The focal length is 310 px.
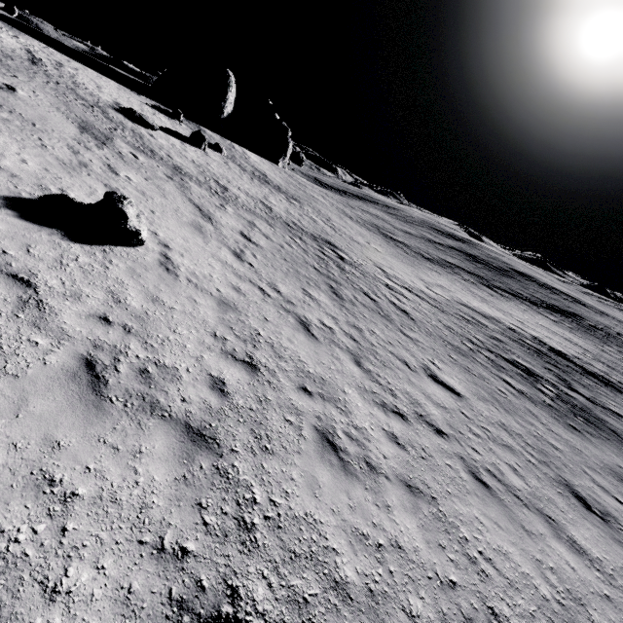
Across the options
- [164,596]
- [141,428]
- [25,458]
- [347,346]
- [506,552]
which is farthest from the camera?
[347,346]

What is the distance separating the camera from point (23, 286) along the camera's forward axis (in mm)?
5168

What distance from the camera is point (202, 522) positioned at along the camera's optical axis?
377 centimetres

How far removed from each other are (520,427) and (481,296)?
23.5m

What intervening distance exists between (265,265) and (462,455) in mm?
8916

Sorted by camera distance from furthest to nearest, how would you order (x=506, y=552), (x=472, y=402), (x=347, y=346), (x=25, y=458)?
1. (x=472, y=402)
2. (x=347, y=346)
3. (x=506, y=552)
4. (x=25, y=458)

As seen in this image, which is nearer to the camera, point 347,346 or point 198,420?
point 198,420

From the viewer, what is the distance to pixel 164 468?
404cm

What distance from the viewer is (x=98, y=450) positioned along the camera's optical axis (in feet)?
12.5

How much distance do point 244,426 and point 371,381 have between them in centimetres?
453

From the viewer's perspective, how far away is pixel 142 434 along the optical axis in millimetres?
4246

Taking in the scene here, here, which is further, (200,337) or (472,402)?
(472,402)

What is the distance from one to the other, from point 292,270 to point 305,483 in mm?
9565

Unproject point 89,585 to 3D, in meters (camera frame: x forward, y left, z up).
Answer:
(2.86, 2.04, -2.52)

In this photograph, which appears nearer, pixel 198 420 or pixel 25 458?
pixel 25 458

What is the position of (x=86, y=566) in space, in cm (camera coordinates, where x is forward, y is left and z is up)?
(296, 214, -241)

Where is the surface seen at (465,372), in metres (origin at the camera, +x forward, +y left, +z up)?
(13.11, -6.49, -2.56)

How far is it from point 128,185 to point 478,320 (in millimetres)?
22485

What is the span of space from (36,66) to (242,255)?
58.5 ft

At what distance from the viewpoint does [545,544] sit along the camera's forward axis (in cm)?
655

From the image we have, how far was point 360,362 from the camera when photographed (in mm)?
9414

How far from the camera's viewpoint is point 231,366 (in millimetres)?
6324

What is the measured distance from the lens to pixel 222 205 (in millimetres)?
15961
